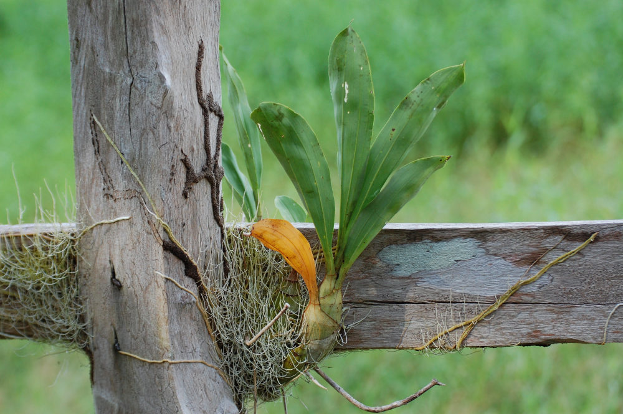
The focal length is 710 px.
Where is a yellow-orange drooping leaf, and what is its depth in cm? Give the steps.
Pixel: (289, 249)
Endpoints: (265, 218), (318, 302)
Apparent size = sqrt((318 - 265)^2 + (302 - 218)^2) = 99 px
Actual size ≈ 11.6 cm
Distance = focal length * actual size / apparent size = 710 * 11.6 / 99 = 83.2 cm
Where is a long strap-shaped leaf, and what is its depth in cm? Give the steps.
Pixel: (351, 116)
Endpoints: (342, 243), (349, 26)
Apparent size = sqrt((349 - 342)^2 + (243 - 26)^2) = 217 px
Actual size ≈ 24.9 cm
Distance = focal length * actual size / apparent size = 710 * 24.9 / 217 = 81.5 cm
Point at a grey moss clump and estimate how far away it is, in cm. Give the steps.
Pixel: (253, 314)
Endpoints: (239, 227), (261, 399)
Apparent size = sqrt((261 - 239)^2 + (399 - 227)^2) = 173 px
Actual size ≈ 22.1 cm
Distance = focal length * actual size / apparent size = 710 * 22.1 / 173 = 90.7 cm
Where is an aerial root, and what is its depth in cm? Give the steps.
Pixel: (504, 299)
Endpoints: (416, 349), (597, 231)
Apparent size = sqrt((597 - 416)^2 + (349 - 231)^2) = 216 px
Actual size ≈ 27.3 cm
Distance = focal length * actual size / apparent size = 710 * 27.3 / 216 = 89.7 cm
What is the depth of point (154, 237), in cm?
82.1
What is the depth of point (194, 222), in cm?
84.9
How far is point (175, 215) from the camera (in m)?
0.832
